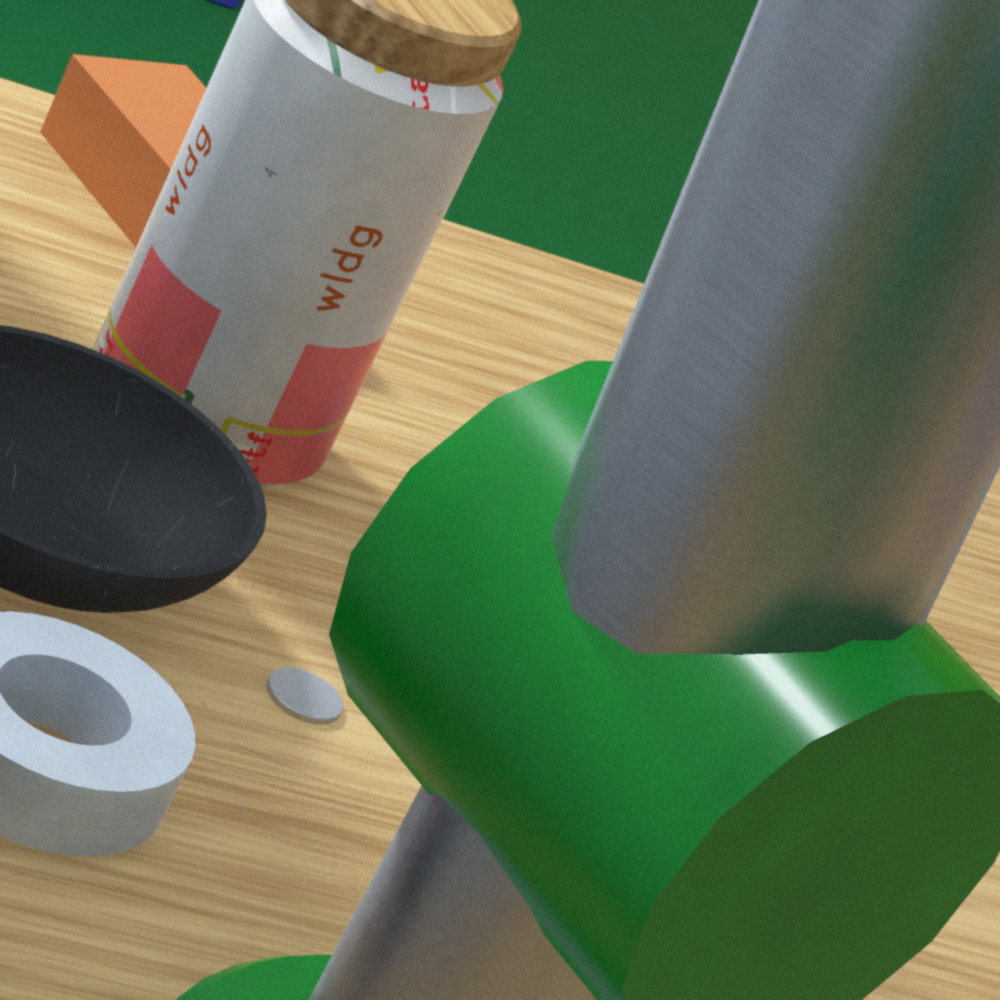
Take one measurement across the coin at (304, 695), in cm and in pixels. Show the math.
True size ≈ 2.0 cm
Endpoints: (268, 678), (340, 713)
Size in the image = √((340 - 268)² + (713 - 678)²) = 80 px
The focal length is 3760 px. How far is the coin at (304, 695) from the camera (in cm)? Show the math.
Distance = focal length · true size / size in the image = 3760 · 2.0 / 80 = 94.0 cm
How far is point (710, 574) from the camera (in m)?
0.637
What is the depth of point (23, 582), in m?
0.880
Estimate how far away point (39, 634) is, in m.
0.860
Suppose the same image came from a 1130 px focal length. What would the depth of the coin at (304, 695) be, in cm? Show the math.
Distance = focal length · true size / size in the image = 1130 · 2.0 / 80 = 28.2 cm
